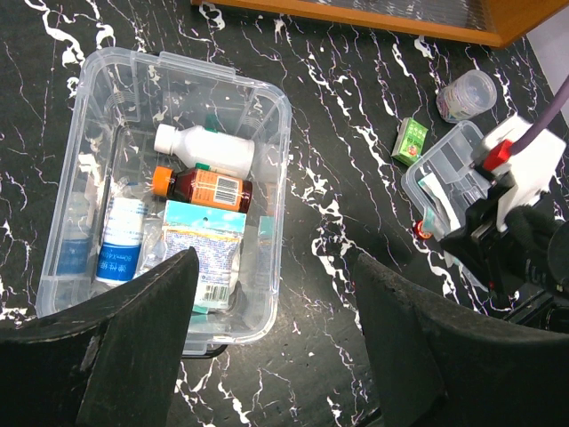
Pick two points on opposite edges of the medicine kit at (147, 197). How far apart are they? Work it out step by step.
True span ≈ 16.3 cm
Opposite edges: (61, 181), (281, 224)
Apparent span = √((281 - 61)² + (224 - 181)²) = 224 px
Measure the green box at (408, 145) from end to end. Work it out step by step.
True span ≈ 6.0 cm
Opposite edges: (403, 162), (416, 121)
Apparent span = √((416 - 403)² + (162 - 121)²) = 43 px
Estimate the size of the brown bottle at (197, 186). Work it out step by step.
True span ≈ 10.0 cm
Opposite edges: (153, 178), (250, 196)
Apparent span = √((250 - 153)² + (196 - 178)²) = 99 px
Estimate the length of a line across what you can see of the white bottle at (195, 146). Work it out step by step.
True span ≈ 10.0 cm
Opposite edges: (156, 138), (252, 158)
Apparent span = √((252 - 156)² + (158 - 138)²) = 98 px
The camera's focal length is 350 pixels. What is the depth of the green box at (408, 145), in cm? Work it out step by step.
Distance from the camera = focal length · true span / apparent span = 350 · 6.0 / 43 = 48.8 cm
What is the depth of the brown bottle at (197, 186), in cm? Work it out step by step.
Distance from the camera = focal length · true span / apparent span = 350 · 10.0 / 99 = 35.4 cm
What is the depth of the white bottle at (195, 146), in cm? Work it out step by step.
Distance from the camera = focal length · true span / apparent span = 350 · 10.0 / 98 = 35.7 cm
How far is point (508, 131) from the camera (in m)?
0.26
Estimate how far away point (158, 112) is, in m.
0.35
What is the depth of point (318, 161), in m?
0.44
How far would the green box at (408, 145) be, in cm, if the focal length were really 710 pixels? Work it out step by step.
Distance from the camera = focal length · true span / apparent span = 710 · 6.0 / 43 = 99.1 cm
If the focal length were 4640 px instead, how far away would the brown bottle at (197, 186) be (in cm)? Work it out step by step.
Distance from the camera = focal length · true span / apparent span = 4640 · 10.0 / 99 = 468.7 cm
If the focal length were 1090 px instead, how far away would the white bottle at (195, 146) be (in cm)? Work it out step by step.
Distance from the camera = focal length · true span / apparent span = 1090 · 10.0 / 98 = 111.2 cm
